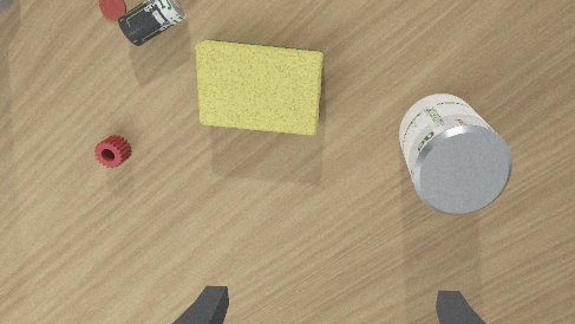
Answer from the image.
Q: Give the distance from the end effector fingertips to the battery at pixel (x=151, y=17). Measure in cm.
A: About 32.5 cm.
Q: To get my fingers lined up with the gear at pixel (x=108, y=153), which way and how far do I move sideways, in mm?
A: Roughly 230 mm to the left for the gear at pixel (x=108, y=153).
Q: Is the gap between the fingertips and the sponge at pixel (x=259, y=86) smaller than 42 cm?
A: Yes.
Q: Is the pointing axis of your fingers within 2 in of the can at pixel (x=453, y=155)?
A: No.
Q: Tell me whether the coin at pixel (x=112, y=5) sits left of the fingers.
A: Yes.
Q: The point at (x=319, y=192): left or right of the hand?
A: Left, that's it.
